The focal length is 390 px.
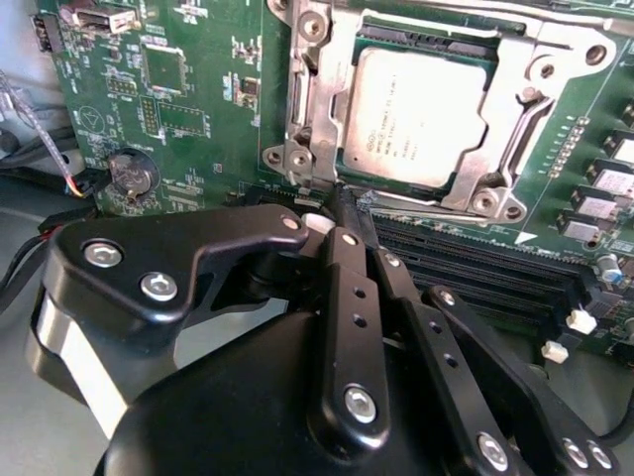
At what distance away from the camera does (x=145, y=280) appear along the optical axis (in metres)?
0.07

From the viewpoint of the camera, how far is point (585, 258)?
0.15 meters

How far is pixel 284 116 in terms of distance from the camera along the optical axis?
0.15 m

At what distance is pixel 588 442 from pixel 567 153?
0.09m

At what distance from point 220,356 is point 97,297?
0.02m

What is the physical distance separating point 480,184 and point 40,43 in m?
0.17

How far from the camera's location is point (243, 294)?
0.11 metres

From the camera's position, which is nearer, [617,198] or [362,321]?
[362,321]

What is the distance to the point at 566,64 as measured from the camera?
0.361ft

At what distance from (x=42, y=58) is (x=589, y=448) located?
0.24 meters

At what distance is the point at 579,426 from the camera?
0.281 feet

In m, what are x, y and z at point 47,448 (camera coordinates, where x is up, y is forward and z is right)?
(-0.070, 0.127, -0.088)

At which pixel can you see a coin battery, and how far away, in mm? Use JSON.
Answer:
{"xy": [134, 171], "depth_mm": 174}

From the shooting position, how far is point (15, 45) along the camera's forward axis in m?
0.17

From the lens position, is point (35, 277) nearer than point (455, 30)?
No

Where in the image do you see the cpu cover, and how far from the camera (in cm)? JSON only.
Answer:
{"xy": [308, 110], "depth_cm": 13.6}

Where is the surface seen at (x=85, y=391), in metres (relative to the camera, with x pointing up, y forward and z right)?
(-0.027, 0.068, -0.040)

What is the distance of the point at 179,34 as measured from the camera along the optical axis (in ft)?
0.45

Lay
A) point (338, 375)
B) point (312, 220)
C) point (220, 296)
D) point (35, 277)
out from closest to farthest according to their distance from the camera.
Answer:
point (338, 375) → point (220, 296) → point (312, 220) → point (35, 277)
